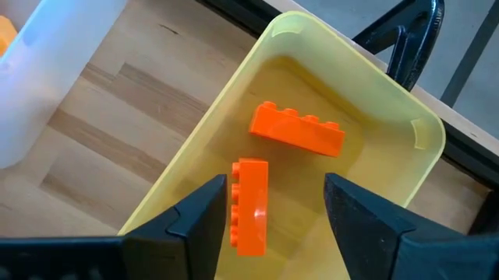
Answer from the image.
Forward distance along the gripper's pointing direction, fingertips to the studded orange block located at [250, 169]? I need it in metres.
Still 0.055 metres.
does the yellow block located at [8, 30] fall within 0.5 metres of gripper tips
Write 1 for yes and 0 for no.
1
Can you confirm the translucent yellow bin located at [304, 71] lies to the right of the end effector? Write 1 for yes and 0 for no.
1
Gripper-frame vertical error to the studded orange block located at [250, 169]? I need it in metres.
The up/down offset of the studded orange block located at [250, 169] from the tool axis, in the gripper frame, is 0.021 metres down.
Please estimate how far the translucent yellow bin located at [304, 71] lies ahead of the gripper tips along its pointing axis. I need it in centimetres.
About 11.1 centimetres.
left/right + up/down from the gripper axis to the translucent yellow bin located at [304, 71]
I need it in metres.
Move 0.029 metres to the right and 0.037 metres up.
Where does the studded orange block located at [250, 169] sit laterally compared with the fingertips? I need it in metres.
Close to 0.013 metres to the left.
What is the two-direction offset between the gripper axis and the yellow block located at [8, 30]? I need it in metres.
The in-plane displacement from the gripper axis to the yellow block located at [8, 30] amounts to 0.185 metres to the left and 0.066 metres up.
